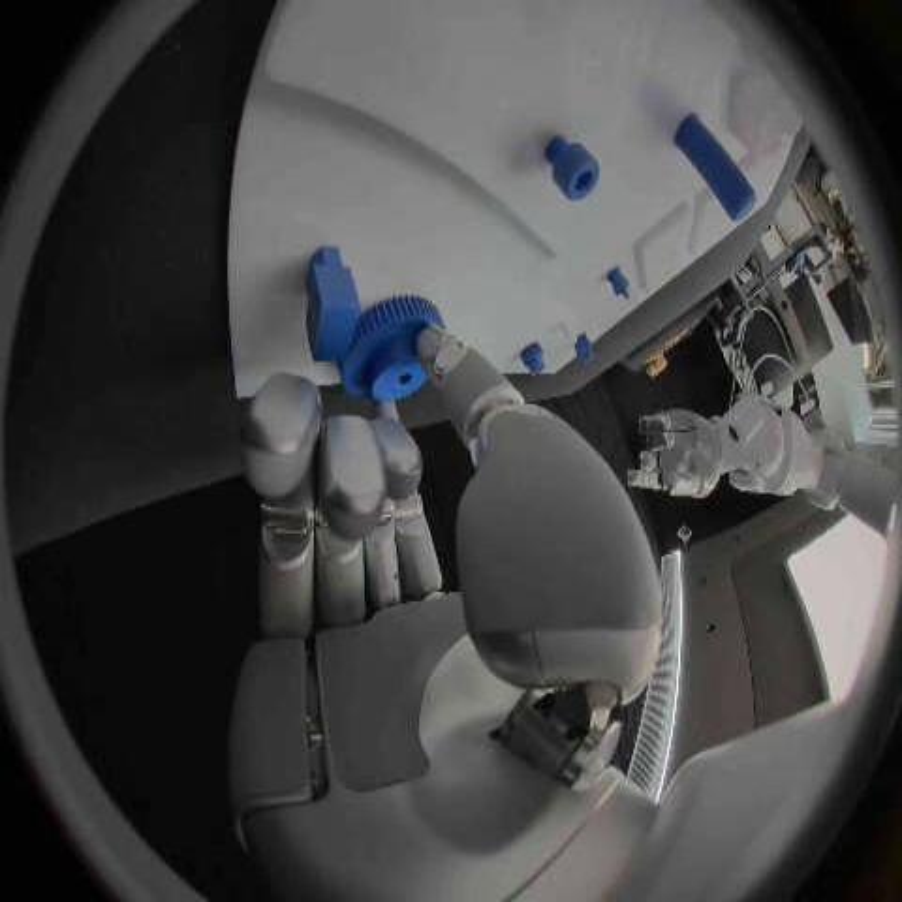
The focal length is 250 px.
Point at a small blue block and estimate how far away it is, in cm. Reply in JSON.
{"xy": [333, 309], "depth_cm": 6.4}
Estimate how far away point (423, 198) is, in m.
0.07
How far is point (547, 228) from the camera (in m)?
0.10
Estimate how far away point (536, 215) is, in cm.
9.0
